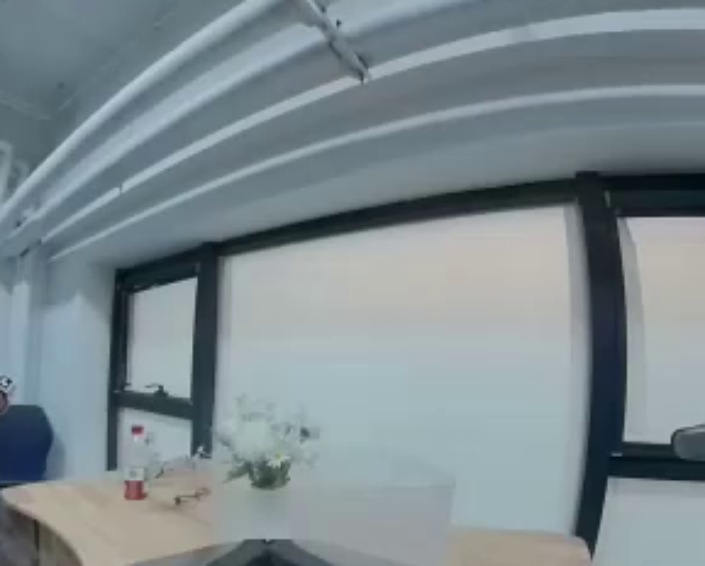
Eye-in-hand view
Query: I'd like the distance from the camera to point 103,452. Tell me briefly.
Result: 179 cm from the camera.
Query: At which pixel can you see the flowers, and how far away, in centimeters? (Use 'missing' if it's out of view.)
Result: 267,440, 45 cm
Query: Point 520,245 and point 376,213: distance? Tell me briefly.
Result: approx 53 cm
